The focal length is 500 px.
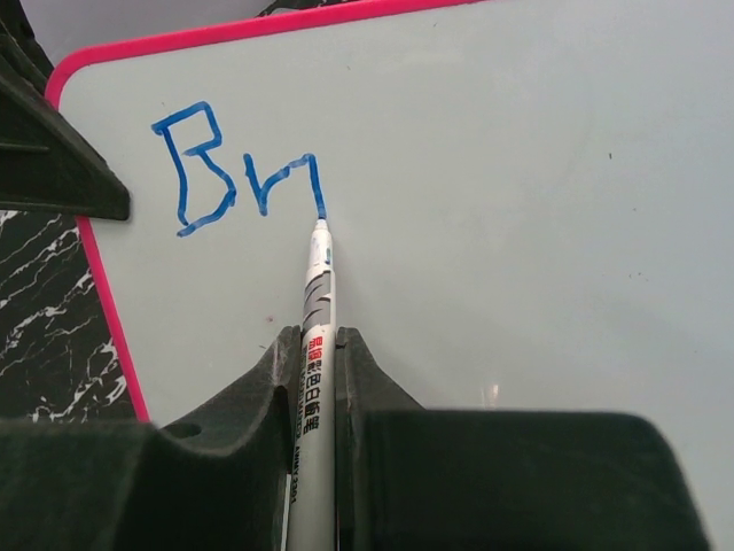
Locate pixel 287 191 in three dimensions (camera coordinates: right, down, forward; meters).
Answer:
(-0.030, -0.031, 0.183)

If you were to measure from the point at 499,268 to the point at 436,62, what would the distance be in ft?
0.248

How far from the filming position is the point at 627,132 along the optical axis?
0.550 ft

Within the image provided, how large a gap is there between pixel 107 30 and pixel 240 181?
20.56 inches

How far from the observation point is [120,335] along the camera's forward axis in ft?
0.679

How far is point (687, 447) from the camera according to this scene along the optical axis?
0.698 feet

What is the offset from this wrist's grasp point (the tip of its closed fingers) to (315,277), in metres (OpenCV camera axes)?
(-0.003, -0.019, 0.015)

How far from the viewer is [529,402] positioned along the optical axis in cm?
20.8

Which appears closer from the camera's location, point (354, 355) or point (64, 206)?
point (354, 355)

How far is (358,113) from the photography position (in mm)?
172

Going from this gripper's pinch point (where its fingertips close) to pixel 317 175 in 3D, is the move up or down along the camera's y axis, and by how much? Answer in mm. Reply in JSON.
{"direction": "up", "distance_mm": 55}

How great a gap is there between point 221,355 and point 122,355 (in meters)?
0.045

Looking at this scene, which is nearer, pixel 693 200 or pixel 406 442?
pixel 406 442

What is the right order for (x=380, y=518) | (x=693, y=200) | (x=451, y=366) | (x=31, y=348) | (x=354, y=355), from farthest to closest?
(x=31, y=348)
(x=451, y=366)
(x=693, y=200)
(x=354, y=355)
(x=380, y=518)

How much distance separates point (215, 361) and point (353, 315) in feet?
0.211

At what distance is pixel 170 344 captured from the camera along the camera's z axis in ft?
0.682

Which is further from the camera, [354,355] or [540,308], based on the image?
[540,308]

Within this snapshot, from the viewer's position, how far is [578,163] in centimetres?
17.2

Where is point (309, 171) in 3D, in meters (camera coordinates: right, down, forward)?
(-0.021, -0.037, 0.180)

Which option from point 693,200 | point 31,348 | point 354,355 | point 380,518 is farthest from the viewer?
point 31,348

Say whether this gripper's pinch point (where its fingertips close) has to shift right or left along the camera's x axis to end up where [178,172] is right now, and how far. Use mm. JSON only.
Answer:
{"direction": "left", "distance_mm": 57}

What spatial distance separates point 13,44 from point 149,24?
19.44 inches

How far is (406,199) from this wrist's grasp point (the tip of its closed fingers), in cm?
6.3

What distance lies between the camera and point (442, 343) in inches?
7.93

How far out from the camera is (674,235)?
177 mm

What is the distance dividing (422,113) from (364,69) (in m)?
0.024

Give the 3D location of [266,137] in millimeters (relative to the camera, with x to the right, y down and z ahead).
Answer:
(-36, -49, 177)
